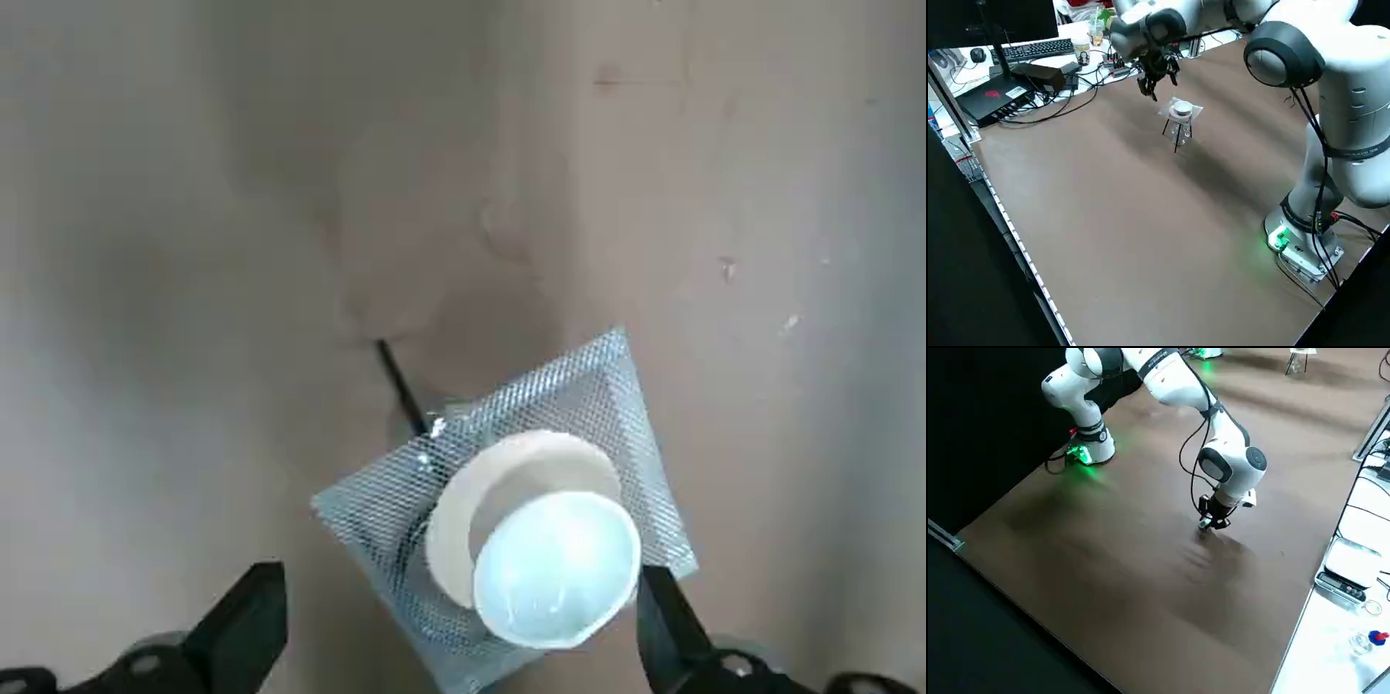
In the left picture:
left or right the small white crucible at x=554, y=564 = right
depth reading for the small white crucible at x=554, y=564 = 218 millimetres
